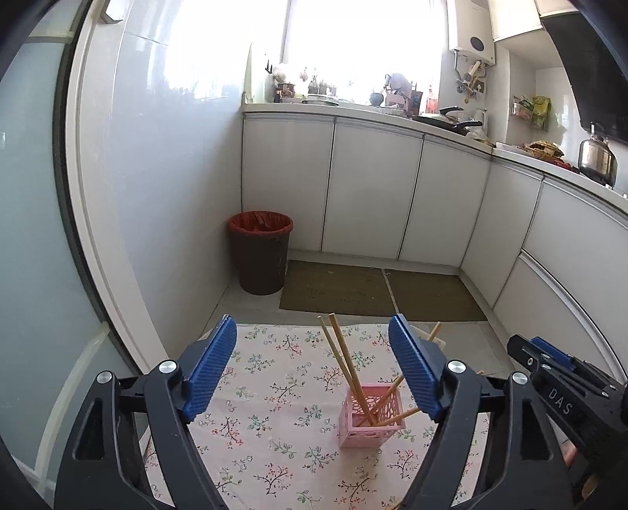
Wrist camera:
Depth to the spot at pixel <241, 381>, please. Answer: I'd say 38.5 cm.
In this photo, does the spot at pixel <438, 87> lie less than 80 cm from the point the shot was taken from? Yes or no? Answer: No
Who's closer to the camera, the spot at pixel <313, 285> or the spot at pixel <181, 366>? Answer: That would be the spot at pixel <181, 366>.
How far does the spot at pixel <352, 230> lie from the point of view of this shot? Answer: It's about 114.4 cm away.
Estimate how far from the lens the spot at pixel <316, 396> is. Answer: Looks like 37.5 cm.
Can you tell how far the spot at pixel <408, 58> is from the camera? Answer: Estimated at 115.3 cm.
